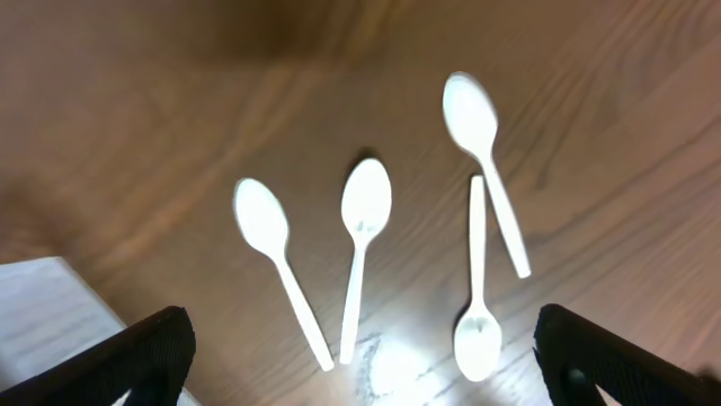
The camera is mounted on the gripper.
Question: How far must I push the gripper forward so the fingertips line up with the white spoon seen at (261, 219)? Tell me briefly.
Answer: Still 0.191 metres.

Question: Looking down from my wrist, is the white spoon seen at (261, 219) off to my left?
Answer: yes

